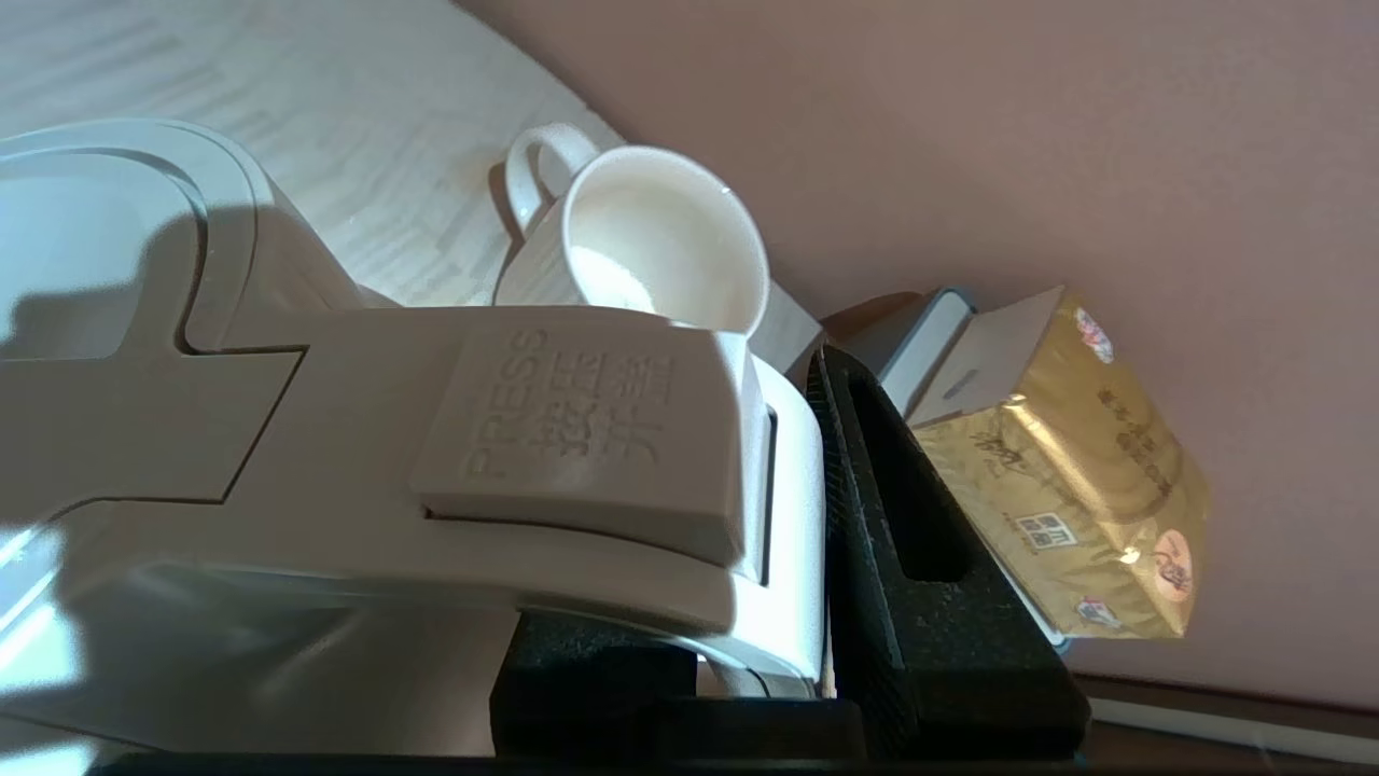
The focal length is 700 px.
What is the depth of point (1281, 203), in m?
0.284
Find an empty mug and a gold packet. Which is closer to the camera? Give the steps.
Empty mug: at (646, 248), depth ≈ 31.8 cm
Gold packet: at (1078, 473), depth ≈ 28.3 cm
Compare the depths: 28.3 < 31.8
Answer: gold packet
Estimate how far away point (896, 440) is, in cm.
9.1
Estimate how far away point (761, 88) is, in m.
0.339
